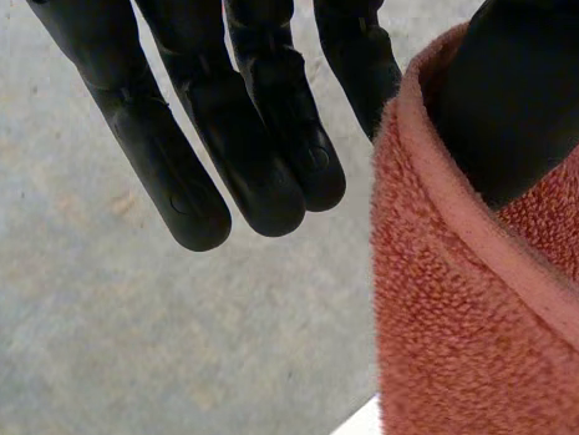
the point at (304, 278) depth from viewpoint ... 66.8 cm
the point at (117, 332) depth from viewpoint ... 62.2 cm
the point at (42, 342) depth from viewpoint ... 60.7 cm
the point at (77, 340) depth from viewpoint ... 61.4 cm
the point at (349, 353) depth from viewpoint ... 67.0 cm
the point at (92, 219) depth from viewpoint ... 62.8 cm
